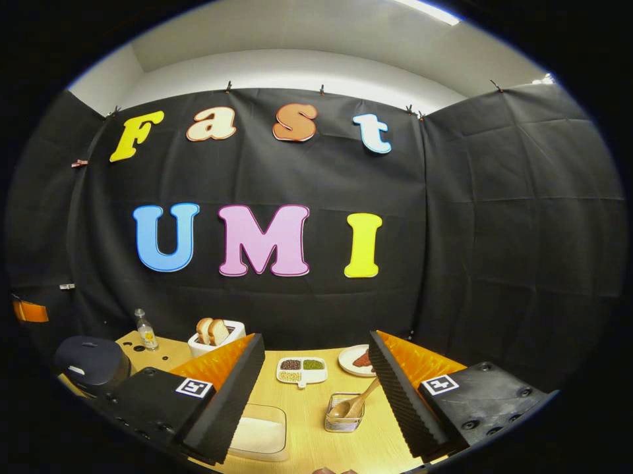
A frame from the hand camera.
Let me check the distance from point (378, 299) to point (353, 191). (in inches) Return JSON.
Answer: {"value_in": 22.3}
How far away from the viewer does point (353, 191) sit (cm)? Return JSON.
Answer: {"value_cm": 91.4}
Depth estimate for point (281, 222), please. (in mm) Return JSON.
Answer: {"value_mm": 819}
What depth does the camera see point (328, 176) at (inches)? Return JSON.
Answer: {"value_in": 35.3}
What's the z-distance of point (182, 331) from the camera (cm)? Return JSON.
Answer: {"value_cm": 68.4}
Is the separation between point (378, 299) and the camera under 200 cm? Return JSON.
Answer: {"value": true}
